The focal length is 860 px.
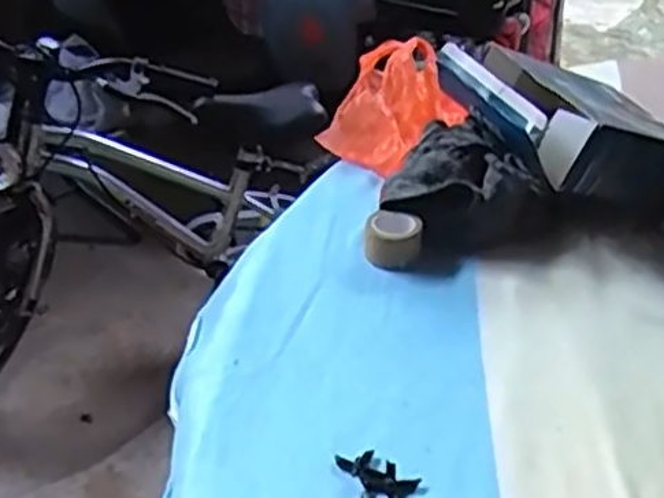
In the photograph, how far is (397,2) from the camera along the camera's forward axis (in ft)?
6.829

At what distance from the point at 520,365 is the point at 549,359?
0.058 feet

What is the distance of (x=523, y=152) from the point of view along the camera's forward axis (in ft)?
1.897

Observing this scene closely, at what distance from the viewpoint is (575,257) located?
57.8 centimetres

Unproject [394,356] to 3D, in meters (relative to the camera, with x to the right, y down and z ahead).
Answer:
(0.037, 0.062, 0.500)

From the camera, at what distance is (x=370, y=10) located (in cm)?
210.5

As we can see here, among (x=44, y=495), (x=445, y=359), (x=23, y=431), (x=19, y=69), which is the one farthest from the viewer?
(x=23, y=431)

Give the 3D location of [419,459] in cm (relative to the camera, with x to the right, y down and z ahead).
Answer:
(4.4, 10.5, 43.0)

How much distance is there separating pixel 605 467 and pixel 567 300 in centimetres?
14.2

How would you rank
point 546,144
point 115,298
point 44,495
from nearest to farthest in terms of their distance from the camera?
point 546,144 < point 44,495 < point 115,298

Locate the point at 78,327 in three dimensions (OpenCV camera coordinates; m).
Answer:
(-0.572, 0.178, 1.982)

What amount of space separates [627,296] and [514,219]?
9.1cm

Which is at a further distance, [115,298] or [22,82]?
[115,298]

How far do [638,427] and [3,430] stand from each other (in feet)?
4.938

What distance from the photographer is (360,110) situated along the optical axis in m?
0.716

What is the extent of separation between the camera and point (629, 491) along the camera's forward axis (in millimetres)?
408

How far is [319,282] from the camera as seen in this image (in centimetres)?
55.6

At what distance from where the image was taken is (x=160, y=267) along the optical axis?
2.127 m

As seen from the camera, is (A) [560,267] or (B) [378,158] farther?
(B) [378,158]

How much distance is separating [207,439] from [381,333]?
0.421 feet

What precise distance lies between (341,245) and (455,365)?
5.48 inches

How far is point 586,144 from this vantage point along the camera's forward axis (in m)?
0.564

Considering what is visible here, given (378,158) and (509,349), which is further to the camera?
(378,158)
